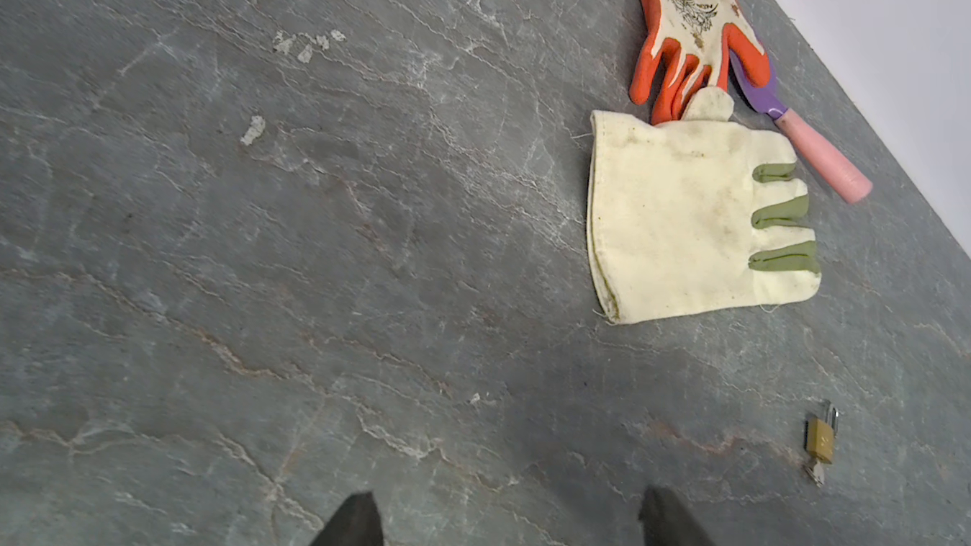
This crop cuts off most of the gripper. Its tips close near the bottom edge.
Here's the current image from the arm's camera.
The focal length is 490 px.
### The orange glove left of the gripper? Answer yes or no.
no

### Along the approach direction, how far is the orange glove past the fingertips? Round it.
36 cm

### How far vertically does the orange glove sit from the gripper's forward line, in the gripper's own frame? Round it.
6 cm up

